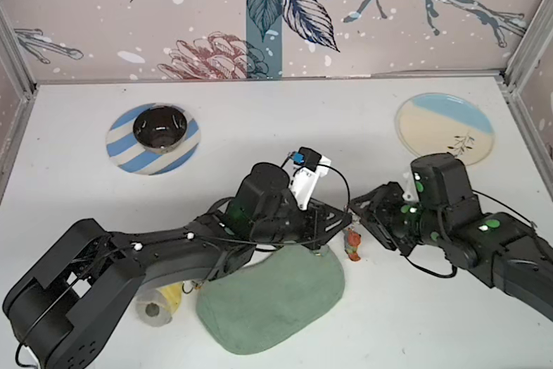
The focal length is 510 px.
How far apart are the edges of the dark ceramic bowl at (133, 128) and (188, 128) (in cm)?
11.6
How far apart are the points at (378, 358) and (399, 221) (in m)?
0.26
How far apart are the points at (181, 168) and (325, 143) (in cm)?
31.5
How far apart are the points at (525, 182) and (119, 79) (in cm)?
94.5
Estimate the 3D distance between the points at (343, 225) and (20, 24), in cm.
83.6
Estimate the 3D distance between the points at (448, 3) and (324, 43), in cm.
29.0
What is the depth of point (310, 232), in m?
0.76
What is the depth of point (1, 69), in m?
1.19
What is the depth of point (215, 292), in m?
0.87
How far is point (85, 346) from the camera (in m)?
0.48
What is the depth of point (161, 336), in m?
0.85
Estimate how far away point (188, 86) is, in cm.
124.6
